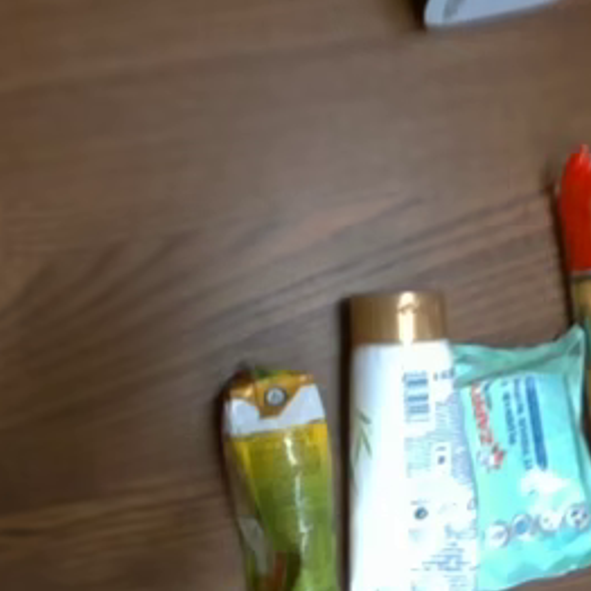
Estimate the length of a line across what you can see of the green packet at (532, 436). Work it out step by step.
Actual size ≈ 12.1 cm
Endpoints: (519, 347), (553, 575)
Size in the image = sqrt((553 - 519)^2 + (575 - 347)^2) = 231 px
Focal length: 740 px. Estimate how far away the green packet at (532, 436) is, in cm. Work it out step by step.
Distance from the camera = focal length * actual size / size in the image = 740 * 12.1 / 231 = 38.8 cm
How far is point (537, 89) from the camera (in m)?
0.417
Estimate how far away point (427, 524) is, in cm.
36.0
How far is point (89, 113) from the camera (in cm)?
38.0
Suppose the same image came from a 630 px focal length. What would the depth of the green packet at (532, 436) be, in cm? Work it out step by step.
Distance from the camera = focal length * actual size / size in the image = 630 * 12.1 / 231 = 33.0 cm
